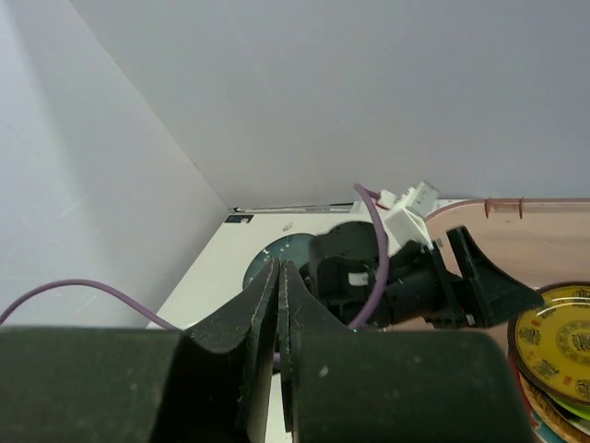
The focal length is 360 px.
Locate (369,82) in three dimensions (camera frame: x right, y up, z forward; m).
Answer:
(0.136, 0.265, 0.660)

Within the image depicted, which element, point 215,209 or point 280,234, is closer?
point 280,234

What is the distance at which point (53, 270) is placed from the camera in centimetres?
80.0

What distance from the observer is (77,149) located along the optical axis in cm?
83.4

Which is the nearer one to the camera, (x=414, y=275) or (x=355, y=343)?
(x=355, y=343)

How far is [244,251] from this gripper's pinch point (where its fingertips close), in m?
0.832

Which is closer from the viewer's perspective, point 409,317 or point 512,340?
point 409,317

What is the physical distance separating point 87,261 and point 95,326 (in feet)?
0.524

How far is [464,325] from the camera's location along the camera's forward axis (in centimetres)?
34.6

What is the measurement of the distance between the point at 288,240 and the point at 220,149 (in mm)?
323

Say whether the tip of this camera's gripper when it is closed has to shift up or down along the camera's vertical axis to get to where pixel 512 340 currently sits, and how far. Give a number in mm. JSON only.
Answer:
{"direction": "down", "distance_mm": 123}

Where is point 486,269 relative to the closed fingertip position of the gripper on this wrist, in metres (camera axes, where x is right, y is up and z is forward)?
(0.191, -0.025, 0.198)

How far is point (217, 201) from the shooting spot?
1.157 m

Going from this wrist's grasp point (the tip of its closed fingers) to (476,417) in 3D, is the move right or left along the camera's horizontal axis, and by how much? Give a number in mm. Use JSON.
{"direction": "right", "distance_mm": 21}

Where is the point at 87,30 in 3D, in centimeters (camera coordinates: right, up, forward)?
(-48.9, 46.0, 83.8)

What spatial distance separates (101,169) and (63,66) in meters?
0.236

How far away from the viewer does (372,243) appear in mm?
315

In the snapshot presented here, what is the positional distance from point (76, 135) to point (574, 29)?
0.949 meters

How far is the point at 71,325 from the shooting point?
83.0 centimetres

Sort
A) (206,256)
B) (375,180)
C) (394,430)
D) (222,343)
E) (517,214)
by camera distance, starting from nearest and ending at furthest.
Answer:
(394,430) < (222,343) < (517,214) < (375,180) < (206,256)

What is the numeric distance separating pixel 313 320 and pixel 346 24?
0.632 metres

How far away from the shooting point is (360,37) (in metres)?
0.604

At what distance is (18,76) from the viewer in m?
0.739

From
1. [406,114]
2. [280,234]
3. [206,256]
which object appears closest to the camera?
[406,114]

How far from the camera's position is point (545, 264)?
0.552 metres

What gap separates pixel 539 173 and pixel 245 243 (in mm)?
688

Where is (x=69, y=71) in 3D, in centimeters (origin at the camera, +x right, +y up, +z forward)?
(-51.4, 35.4, 81.2)
